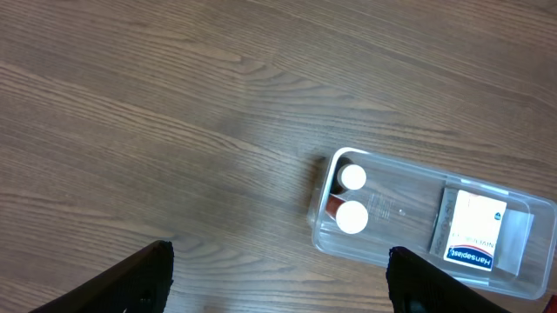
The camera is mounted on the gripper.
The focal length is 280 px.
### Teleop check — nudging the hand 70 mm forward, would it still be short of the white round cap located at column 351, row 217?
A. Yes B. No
A

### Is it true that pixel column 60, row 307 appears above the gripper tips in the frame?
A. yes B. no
B

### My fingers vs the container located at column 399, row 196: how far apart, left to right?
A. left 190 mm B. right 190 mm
B

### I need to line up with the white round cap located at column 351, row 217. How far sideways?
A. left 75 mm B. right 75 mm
B

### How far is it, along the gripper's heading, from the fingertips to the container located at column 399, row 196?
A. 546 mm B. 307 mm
B

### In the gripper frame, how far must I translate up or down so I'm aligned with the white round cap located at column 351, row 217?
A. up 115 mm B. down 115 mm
B

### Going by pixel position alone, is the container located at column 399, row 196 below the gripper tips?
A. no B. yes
A

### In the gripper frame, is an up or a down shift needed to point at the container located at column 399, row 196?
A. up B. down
B

